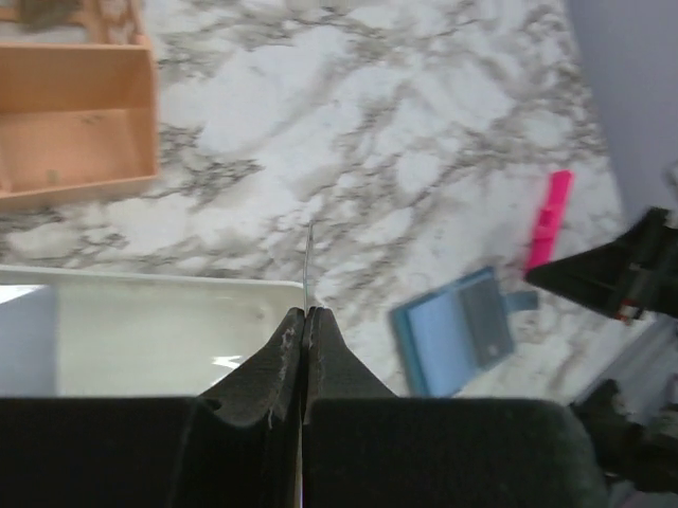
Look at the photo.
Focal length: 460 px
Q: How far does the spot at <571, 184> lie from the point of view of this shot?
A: That's 63 cm.
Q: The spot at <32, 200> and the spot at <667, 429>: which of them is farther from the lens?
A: It would be the spot at <667, 429>.
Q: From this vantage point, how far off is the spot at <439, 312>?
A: Roughly 45 cm.
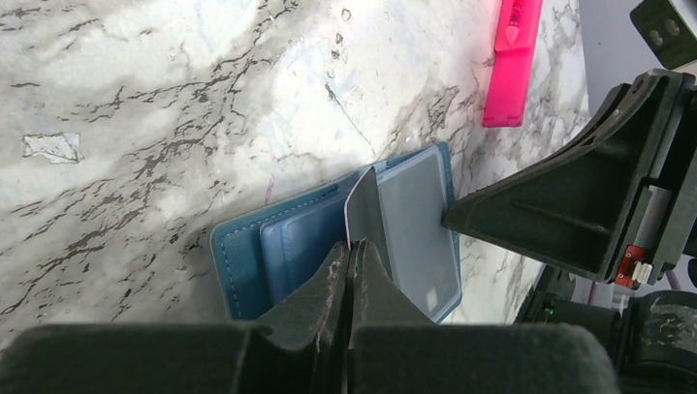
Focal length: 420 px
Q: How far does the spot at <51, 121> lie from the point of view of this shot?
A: That's 11 cm.
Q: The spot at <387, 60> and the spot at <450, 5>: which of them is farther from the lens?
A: It would be the spot at <450, 5>.
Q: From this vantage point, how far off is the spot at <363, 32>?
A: Roughly 19 cm.
